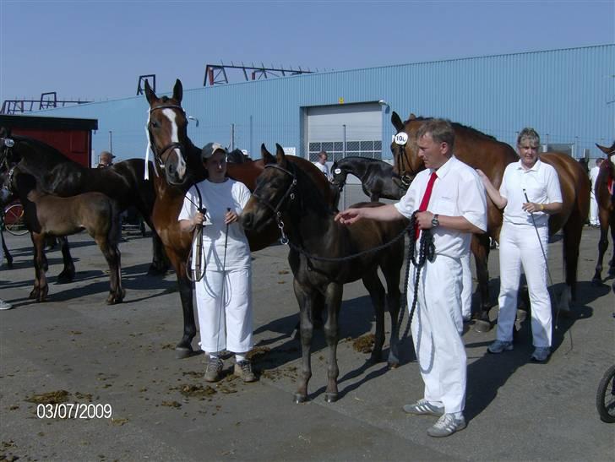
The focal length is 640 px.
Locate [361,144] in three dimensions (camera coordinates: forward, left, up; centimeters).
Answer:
(3119, -262, 422)

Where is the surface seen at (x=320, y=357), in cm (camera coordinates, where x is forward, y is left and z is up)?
(637, -13, -127)

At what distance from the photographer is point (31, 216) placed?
918cm

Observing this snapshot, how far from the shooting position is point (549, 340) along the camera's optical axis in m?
6.03

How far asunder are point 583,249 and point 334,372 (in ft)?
34.1

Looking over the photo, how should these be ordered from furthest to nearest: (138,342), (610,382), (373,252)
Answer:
(138,342) > (373,252) > (610,382)

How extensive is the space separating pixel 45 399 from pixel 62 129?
14865 millimetres

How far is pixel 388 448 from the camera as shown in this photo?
14.0 ft

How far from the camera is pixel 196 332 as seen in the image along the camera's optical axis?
6.88m

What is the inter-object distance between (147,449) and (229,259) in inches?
73.5

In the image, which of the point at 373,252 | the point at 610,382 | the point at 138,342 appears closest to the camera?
the point at 610,382

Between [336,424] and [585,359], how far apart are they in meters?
2.89

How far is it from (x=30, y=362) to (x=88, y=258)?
7.34 meters

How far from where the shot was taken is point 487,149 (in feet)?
24.1

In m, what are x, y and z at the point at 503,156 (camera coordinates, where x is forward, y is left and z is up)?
(7.29, -2.24, 0.85)

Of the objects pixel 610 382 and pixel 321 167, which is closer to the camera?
pixel 610 382

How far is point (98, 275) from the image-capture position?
11.3 metres

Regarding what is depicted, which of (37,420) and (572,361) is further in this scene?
(572,361)

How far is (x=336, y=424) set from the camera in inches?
184

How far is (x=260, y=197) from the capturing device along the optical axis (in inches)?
190

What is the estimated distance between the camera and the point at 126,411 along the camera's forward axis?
4.97 metres

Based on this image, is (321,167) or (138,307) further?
(321,167)

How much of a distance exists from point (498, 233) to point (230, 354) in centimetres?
328
